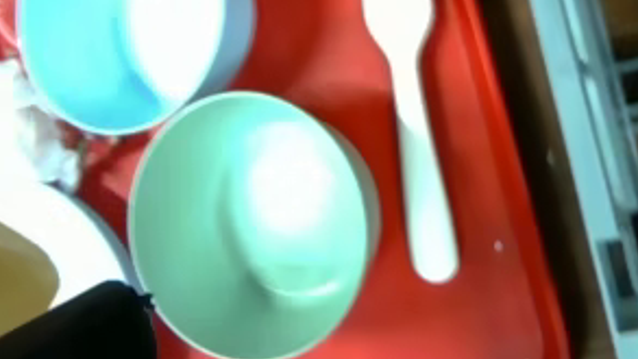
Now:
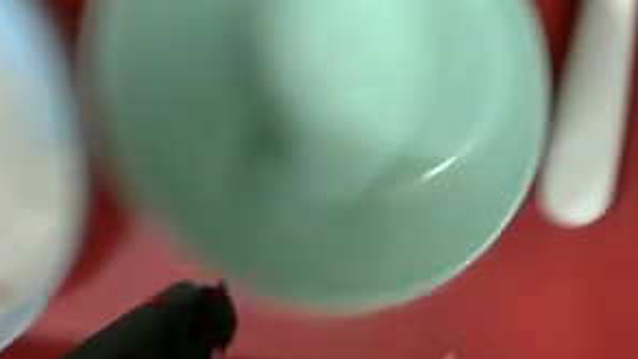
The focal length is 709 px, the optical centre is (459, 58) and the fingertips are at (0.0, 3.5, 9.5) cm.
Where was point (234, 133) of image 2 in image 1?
[234, 281]
